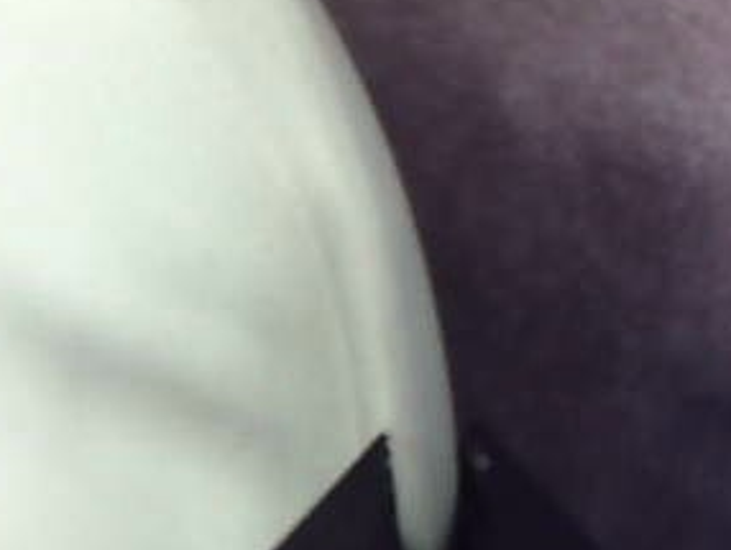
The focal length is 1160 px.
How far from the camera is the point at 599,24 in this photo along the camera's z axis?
13.9cm

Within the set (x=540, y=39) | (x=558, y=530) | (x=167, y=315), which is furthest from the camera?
(x=167, y=315)

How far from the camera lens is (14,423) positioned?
18.8 cm

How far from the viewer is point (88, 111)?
0.173 m

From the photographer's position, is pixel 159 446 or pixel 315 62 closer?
pixel 315 62

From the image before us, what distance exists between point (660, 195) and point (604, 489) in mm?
37

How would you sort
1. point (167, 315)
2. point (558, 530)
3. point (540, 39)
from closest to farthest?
point (558, 530), point (540, 39), point (167, 315)

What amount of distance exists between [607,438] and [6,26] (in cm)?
11.0

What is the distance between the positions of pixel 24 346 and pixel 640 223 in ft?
0.325

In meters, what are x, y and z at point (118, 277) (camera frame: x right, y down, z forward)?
(-0.036, 0.000, 0.172)

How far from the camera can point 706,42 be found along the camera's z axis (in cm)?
13.3

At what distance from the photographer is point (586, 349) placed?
0.470ft

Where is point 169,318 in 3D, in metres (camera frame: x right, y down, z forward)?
(-0.028, 0.006, 0.167)

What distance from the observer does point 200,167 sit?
16.1cm

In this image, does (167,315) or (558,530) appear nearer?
(558,530)

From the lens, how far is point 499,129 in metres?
0.147

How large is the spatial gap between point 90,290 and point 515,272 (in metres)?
0.066

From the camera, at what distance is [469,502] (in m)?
0.111

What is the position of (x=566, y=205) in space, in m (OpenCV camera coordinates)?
(0.025, -0.009, 0.143)

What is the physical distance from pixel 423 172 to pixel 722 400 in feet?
0.158

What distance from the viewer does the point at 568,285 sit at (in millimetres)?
144

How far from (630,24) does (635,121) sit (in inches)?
0.46

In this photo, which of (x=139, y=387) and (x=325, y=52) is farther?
(x=139, y=387)
